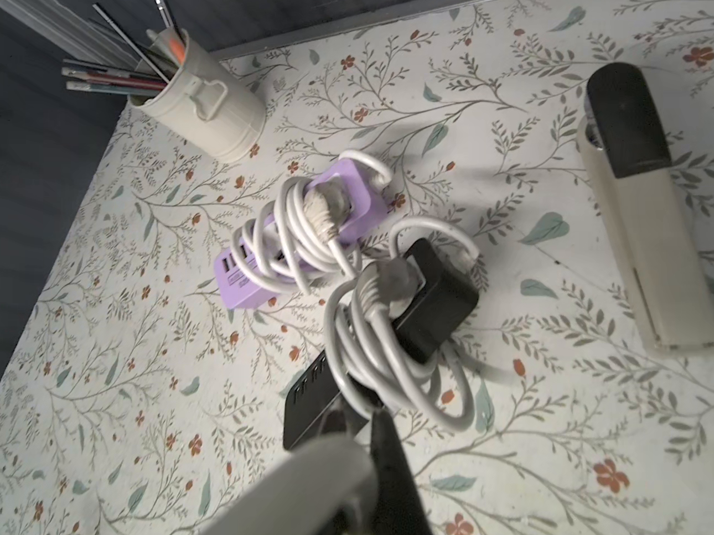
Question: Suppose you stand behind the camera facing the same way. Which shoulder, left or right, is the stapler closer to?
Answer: Right

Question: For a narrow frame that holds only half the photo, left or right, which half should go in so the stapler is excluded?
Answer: Left

